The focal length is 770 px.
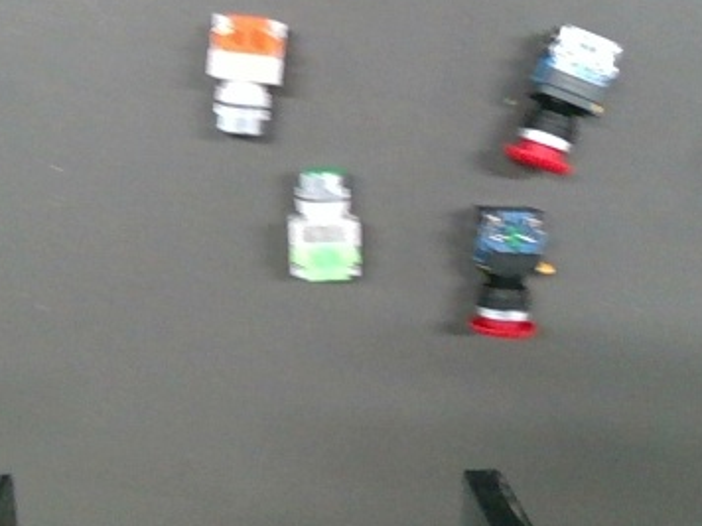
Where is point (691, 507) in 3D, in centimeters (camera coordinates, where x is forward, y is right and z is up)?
(52.4, 22.2, -16.0)

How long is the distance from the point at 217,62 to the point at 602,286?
10.59 inches

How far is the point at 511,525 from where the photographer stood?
0.426ft

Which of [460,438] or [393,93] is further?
[460,438]

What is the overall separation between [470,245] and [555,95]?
0.10 metres

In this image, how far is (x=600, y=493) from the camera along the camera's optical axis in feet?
1.70

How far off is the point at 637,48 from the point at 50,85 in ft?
1.12

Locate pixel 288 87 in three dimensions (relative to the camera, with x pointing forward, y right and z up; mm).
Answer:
(441, -37, 102)

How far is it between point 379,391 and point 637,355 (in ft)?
0.54

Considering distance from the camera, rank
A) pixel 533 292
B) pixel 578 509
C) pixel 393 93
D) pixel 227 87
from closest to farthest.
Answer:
pixel 227 87, pixel 393 93, pixel 533 292, pixel 578 509

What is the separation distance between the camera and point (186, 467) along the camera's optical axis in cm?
48.9

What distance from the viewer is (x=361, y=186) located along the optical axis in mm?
458

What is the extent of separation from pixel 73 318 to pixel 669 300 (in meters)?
0.37

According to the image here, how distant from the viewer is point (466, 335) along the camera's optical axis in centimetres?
48.5

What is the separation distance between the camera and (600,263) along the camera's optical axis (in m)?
0.48

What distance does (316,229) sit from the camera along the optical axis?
1.420 ft

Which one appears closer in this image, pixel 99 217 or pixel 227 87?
pixel 227 87

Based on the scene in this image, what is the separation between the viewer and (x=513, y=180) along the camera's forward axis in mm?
465

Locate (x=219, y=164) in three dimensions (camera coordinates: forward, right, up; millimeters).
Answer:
(448, -78, 59)

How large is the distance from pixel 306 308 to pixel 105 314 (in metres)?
0.12

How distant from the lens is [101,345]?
46.6 centimetres

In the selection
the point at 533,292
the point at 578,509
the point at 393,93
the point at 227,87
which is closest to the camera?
the point at 227,87

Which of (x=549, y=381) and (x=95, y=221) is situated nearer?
(x=95, y=221)
